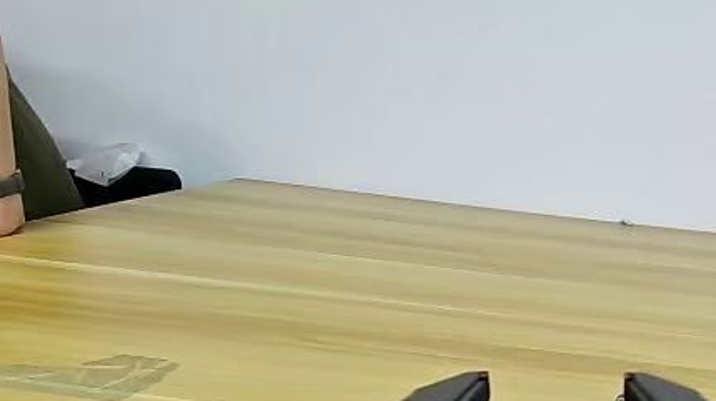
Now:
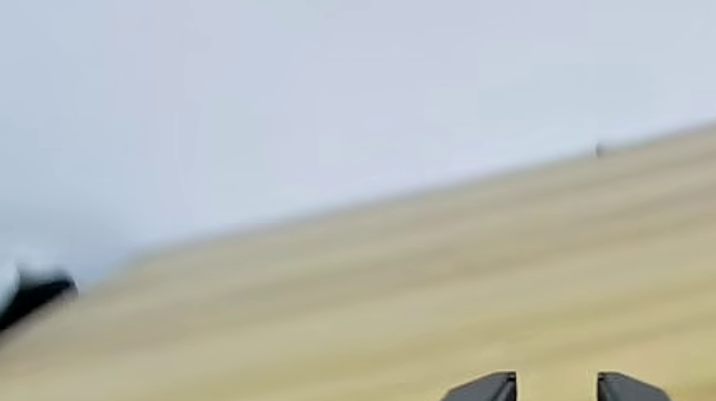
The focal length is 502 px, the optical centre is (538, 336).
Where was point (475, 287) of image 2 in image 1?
[490, 276]
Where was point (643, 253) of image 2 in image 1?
[616, 293]
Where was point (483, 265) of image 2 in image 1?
[501, 265]
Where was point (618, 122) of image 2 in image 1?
[639, 204]
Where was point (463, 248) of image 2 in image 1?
[491, 251]
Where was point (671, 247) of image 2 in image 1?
[637, 295]
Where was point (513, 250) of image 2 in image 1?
[526, 263]
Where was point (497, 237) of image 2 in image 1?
[518, 251]
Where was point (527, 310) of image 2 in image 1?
[520, 299]
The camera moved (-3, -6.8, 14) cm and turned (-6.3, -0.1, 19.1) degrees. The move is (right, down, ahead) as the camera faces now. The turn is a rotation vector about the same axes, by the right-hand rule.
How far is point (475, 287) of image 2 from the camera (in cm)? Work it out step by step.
In image 1: (490, 276)
Lens distortion: small
With the camera's turn undone = (490, 276) rotated by (6.3, 0.1, -19.1) degrees = (464, 239)
Shift in y = 239 − 287 = -48 px
Pixels from centre = 239 − 336 = -97 px
Depth = (focal length × move down − pixels from centre × move ahead) / shift = (502 × (-6.8) − (-97) × 14) / (-48) = (-3413.6 − (-1358)) / (-48) = -2055.6 / (-48) = 42.8 cm
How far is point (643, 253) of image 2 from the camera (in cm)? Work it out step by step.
In image 1: (616, 293)
Lens distortion: small
With the camera's turn undone = (616, 293) rotated by (6.3, 0.1, -19.1) degrees = (590, 214)
Shift in x = 590 − 643 = -53 px
Pixels from centre = 590 − 538 = 52 px
Depth = (focal length × move right − pixels from centre × move ahead) / shift = (502 × (-3) − 52 × 14) / (-53) = (-1506 − 728) / (-53) = -2234 / (-53) = 42.2 cm
